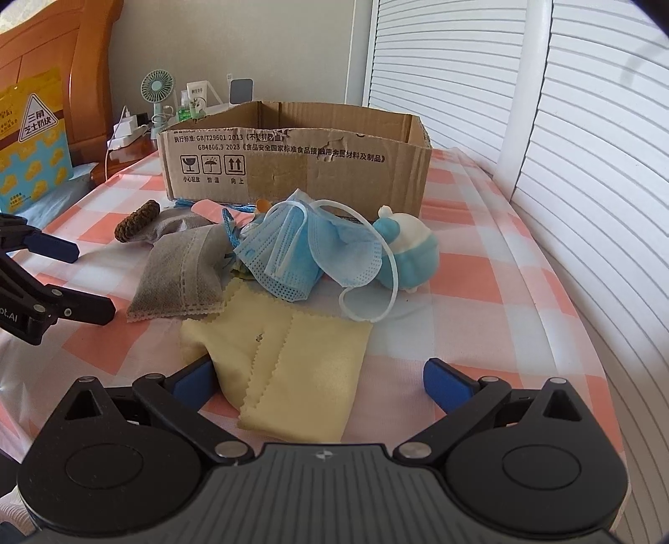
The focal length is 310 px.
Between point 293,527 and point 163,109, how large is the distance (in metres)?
0.98

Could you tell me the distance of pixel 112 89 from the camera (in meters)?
0.71

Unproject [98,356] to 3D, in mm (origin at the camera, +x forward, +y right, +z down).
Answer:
(145, -134, 41)

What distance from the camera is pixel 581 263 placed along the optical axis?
0.934ft

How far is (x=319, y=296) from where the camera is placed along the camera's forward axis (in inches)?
7.66

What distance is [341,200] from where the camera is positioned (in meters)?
0.26

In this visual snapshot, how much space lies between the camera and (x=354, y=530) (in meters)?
0.04

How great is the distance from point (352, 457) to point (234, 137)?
10.03 inches

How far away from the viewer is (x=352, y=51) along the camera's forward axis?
0.84 m

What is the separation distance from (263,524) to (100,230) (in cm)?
32.3

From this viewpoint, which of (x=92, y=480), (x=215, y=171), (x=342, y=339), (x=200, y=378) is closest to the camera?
(x=92, y=480)

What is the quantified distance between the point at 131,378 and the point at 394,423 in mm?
135

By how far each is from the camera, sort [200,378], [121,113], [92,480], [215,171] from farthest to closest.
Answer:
[121,113] → [215,171] → [200,378] → [92,480]

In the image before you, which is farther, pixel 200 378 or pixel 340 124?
pixel 340 124

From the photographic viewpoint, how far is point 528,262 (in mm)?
234

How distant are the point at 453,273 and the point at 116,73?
116.5cm

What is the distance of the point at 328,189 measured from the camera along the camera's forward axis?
25.3cm

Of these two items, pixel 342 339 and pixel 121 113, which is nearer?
pixel 342 339

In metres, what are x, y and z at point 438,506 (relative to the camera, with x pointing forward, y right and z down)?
(0.040, 0.019, 0.037)

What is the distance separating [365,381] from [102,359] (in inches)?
5.88

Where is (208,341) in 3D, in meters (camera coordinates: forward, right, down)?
(0.135, -0.054, 0.025)

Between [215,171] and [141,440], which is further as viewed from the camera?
[215,171]

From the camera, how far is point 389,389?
14.5 cm
